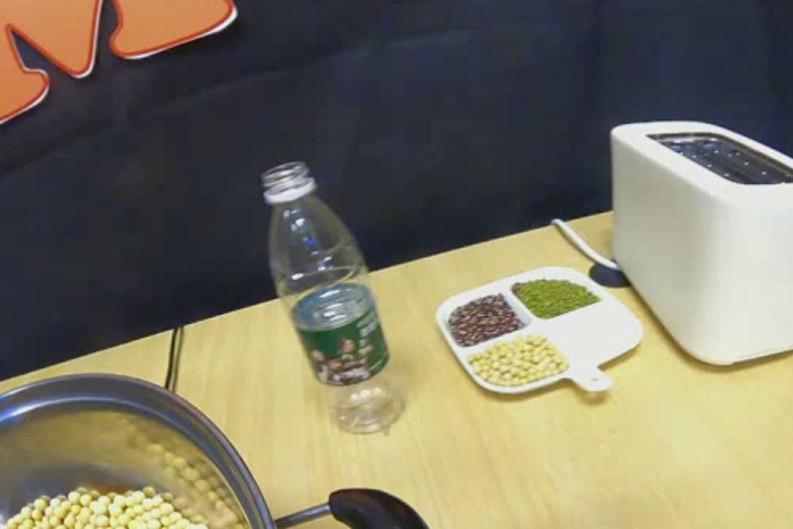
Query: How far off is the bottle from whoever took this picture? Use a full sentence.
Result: The distance between the camera and the bottle comes out to 0.310 meters.
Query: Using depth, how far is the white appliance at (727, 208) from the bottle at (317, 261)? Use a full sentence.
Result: The Euclidean distance from the white appliance at (727, 208) to the bottle at (317, 261) measures 0.271 meters.
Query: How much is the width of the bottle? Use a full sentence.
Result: For the bottle, the width is 0.055 meters.
